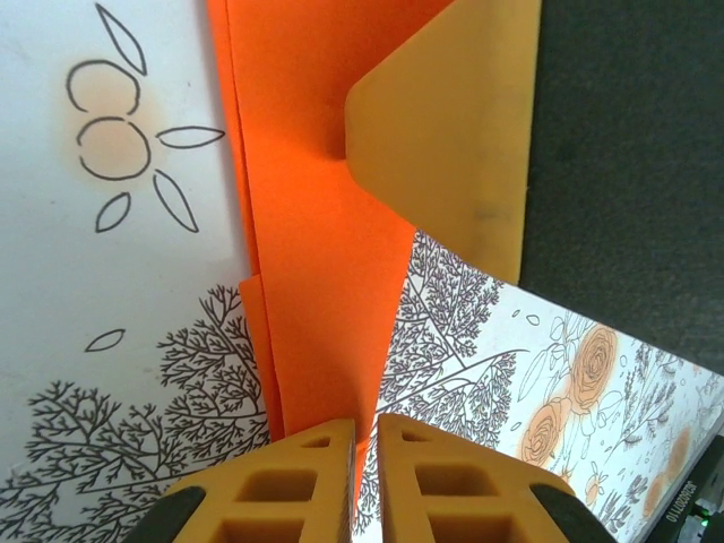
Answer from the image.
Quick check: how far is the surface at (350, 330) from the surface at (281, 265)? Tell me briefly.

Roughly 2.2 centimeters.

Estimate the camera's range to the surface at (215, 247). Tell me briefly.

Maybe 7.6 centimeters.

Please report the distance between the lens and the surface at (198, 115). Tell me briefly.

Its depth is about 7.1 centimeters.

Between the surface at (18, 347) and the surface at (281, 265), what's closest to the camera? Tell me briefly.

That would be the surface at (18, 347).

